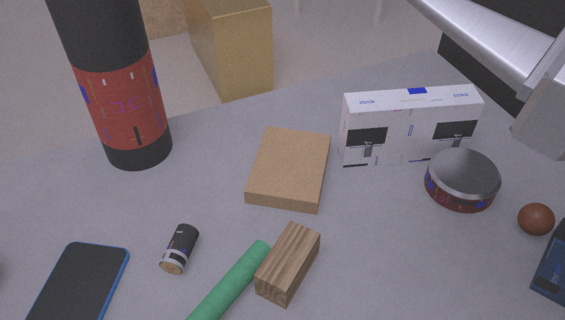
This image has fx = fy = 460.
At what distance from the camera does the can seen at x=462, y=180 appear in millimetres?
541 millimeters.
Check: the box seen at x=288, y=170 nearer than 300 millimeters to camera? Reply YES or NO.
NO.
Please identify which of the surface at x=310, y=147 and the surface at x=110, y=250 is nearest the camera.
The surface at x=110, y=250.
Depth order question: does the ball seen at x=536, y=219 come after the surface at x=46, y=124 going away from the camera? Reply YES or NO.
NO.
